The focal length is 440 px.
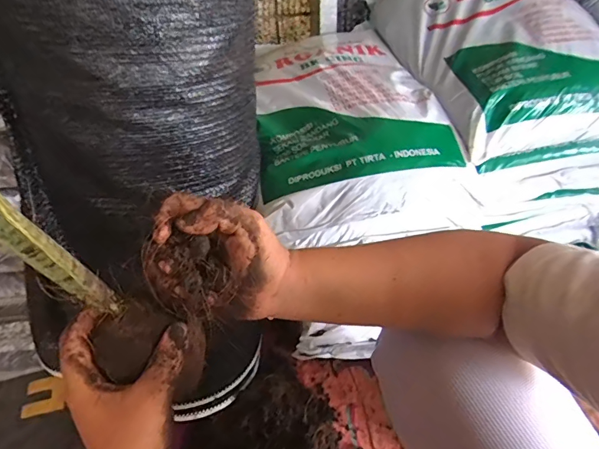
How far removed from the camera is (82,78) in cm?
41.7

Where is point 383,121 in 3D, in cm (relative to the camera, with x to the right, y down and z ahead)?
(11.7, -14.4, 60.6)

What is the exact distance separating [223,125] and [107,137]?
0.406 ft

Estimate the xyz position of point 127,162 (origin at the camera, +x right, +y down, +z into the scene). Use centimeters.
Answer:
(-18.1, -6.6, 47.0)

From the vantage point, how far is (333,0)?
0.800 meters

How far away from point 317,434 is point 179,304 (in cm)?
53.0

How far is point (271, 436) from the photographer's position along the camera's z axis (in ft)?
2.463

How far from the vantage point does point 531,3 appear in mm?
694

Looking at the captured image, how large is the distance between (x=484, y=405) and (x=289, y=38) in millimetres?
778

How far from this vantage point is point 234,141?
53.3 cm

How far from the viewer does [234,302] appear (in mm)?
337

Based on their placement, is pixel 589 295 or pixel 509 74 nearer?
pixel 589 295

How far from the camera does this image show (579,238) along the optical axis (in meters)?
0.893

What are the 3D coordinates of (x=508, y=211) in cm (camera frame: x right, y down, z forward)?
(37.8, -2.4, 78.6)

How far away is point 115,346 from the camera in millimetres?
318

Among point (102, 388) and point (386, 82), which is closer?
point (102, 388)

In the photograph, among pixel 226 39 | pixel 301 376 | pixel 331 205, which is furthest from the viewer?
pixel 301 376

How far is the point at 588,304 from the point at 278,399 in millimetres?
596

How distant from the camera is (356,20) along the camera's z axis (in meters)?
0.908

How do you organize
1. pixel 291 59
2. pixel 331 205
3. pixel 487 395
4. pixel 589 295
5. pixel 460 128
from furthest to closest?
pixel 291 59, pixel 460 128, pixel 331 205, pixel 487 395, pixel 589 295

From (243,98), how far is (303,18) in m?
0.456

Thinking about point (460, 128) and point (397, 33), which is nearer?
point (460, 128)

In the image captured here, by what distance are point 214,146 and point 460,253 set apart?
0.966 ft
